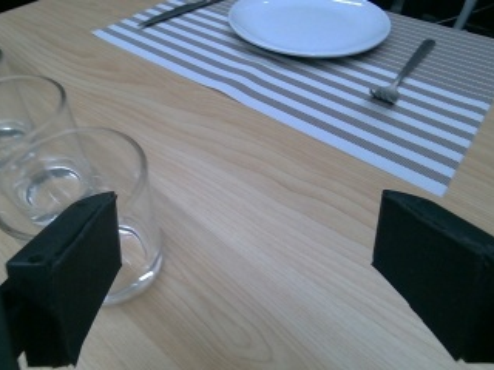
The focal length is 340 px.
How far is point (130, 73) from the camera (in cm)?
37.9
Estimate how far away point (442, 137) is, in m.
0.298
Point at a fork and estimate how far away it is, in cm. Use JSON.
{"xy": [386, 93], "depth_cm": 32.9}
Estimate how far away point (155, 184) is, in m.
0.267
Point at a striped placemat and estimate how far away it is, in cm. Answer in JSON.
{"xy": [411, 137], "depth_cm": 29.8}
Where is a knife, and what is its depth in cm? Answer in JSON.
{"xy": [156, 19], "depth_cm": 46.5}
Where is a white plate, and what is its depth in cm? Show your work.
Pixel: (320, 28)
Edge pixels: (233, 28), (389, 28)
Apparent span = 389 − 233 = 156 px
Actual span ≈ 19.0 cm
Depth = focal length × actual span / apparent span = 340 × 19.0 / 156 = 41.4 cm
